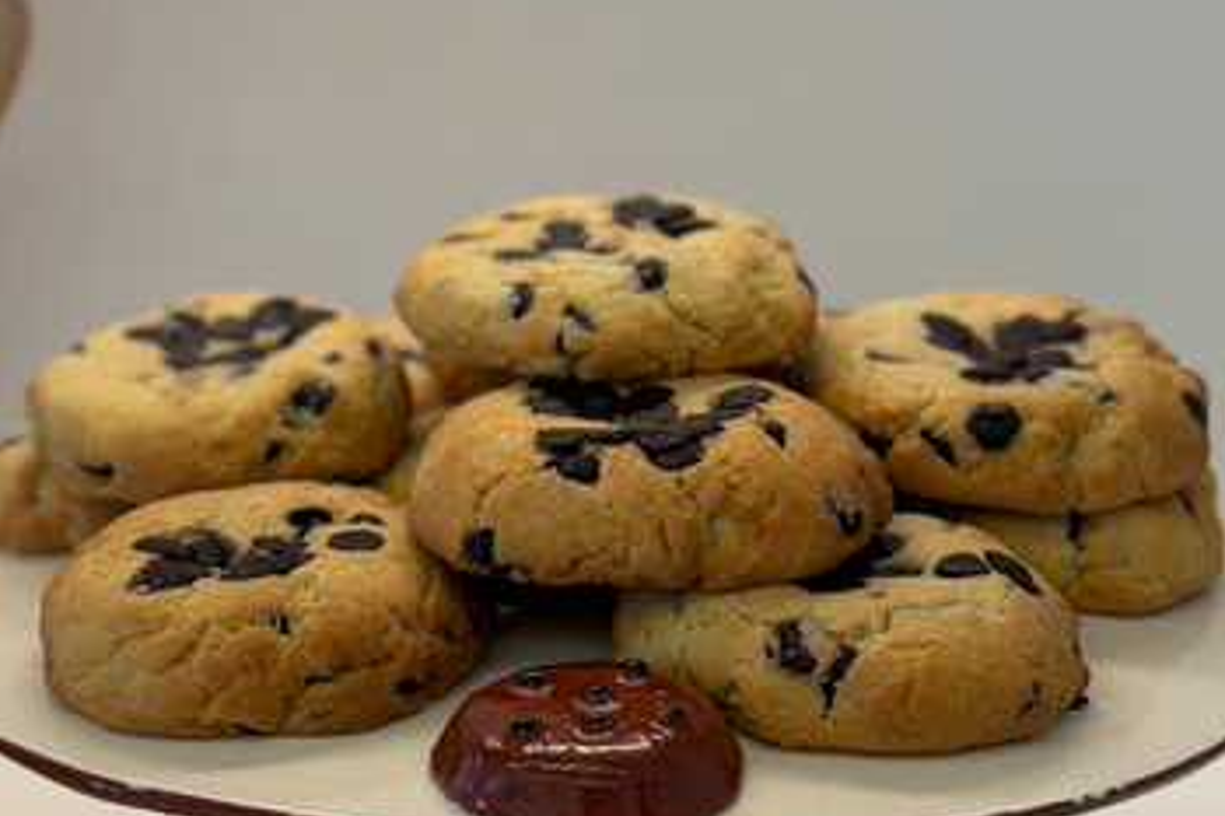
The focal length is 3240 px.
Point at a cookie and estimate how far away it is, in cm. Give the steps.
Location: (645, 485)
Edge pixels: (414, 485), (887, 485)
Size in the image = 887 - 414 = 473 px
Real size ≈ 9.5 cm
Depth = focal length · real size / size in the image = 3240 · 9.5 / 473 = 65.1 cm
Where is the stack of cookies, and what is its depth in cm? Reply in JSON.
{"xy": [621, 481], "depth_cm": 64.6}
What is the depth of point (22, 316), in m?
0.97
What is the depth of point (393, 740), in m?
0.65
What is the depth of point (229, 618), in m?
0.65
